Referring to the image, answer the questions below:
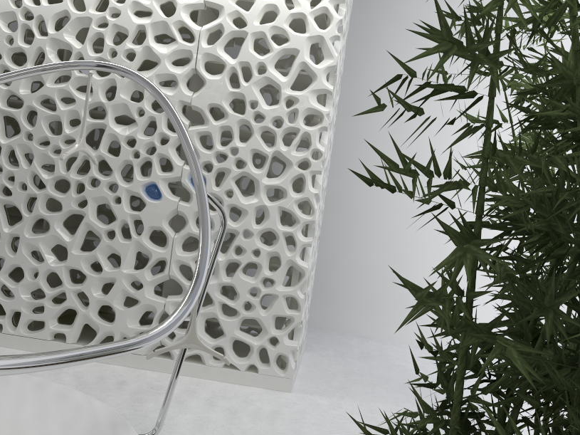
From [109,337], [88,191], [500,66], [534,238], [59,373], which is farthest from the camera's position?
[109,337]

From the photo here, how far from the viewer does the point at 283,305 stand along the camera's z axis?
14.9ft

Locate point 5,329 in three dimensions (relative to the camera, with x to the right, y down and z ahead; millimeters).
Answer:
(-2112, 830, 4747)

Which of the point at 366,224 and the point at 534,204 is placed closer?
the point at 534,204

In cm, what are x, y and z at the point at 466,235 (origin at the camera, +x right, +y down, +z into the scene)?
(45, 5, 160)

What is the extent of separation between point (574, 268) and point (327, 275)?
201 inches

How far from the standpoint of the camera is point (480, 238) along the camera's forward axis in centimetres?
166

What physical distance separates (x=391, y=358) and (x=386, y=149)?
2.18 m

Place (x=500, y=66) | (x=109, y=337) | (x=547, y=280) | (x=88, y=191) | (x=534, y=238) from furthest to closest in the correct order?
(x=109, y=337), (x=88, y=191), (x=500, y=66), (x=547, y=280), (x=534, y=238)

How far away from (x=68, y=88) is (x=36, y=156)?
0.55 meters

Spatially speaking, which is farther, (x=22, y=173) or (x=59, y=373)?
(x=22, y=173)

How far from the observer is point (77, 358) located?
2.16 metres

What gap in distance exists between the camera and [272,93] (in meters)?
5.64

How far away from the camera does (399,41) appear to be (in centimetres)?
663

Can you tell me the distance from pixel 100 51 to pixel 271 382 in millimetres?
2844

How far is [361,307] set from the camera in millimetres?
6746

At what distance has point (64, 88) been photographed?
465 centimetres

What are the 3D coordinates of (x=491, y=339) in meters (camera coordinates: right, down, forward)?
(0.47, 0.29, 1.47)

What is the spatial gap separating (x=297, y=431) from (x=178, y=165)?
6.64ft

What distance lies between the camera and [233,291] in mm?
5740

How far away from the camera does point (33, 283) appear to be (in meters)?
4.73

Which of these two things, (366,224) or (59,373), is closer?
(59,373)

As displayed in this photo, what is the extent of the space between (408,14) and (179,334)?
13.6 ft
